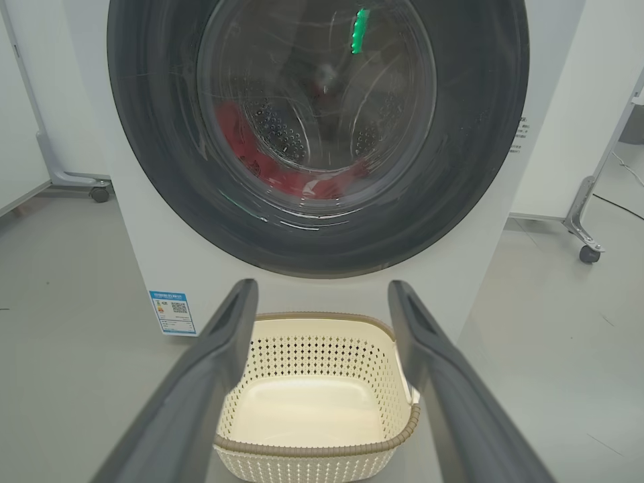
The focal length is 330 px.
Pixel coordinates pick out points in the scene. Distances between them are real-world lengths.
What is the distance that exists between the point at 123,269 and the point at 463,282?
2.372ft

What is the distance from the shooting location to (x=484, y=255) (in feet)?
1.624

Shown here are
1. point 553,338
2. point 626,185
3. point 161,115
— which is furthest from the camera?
point 626,185

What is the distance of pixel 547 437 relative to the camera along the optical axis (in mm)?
510

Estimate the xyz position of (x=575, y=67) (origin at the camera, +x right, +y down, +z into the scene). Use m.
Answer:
(0.675, -0.464, 0.841)

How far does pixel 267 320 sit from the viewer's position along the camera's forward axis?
527mm

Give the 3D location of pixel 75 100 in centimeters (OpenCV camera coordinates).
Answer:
(-70.6, -40.4, 94.7)

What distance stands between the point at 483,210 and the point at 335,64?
0.279 m

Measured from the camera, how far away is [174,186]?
1.399ft

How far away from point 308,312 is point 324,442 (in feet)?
0.652

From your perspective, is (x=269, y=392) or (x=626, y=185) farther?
(x=626, y=185)

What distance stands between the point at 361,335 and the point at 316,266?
14.2cm

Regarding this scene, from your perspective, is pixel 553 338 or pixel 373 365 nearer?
pixel 373 365

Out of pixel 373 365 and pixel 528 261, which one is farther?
pixel 528 261

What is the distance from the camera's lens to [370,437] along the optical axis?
463 millimetres

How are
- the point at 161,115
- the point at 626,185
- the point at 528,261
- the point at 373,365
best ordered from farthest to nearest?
1. the point at 626,185
2. the point at 528,261
3. the point at 373,365
4. the point at 161,115

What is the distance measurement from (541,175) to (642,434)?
74.5 centimetres

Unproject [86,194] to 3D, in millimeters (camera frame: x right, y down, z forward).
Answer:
(-720, -145, 1011)

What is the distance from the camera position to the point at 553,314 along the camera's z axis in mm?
760

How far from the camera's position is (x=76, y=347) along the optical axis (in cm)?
56.0

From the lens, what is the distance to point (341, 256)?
462 mm

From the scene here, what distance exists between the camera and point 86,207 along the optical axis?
3.154ft

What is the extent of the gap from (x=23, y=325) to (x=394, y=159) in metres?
0.715
